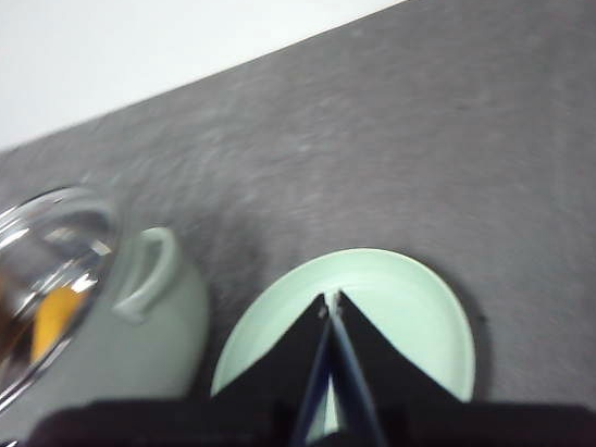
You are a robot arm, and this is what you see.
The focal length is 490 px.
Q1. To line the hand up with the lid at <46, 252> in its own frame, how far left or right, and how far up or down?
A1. 27.3cm to the left, 13.6cm down

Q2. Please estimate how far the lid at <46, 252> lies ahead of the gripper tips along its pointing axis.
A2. roughly 31.1cm

